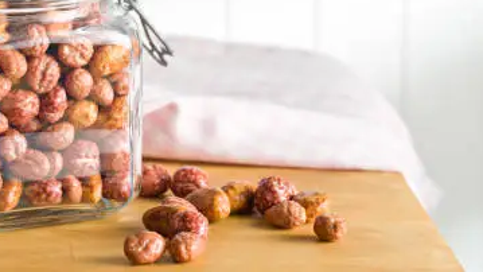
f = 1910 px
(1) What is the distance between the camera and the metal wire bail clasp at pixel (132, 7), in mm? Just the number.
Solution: 765
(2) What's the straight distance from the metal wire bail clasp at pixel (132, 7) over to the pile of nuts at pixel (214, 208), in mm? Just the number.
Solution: 87
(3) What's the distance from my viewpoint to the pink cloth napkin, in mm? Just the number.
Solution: 830
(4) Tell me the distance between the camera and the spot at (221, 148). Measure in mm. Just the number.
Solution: 819
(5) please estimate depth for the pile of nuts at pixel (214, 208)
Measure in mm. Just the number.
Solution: 739
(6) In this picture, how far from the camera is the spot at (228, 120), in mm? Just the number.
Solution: 826
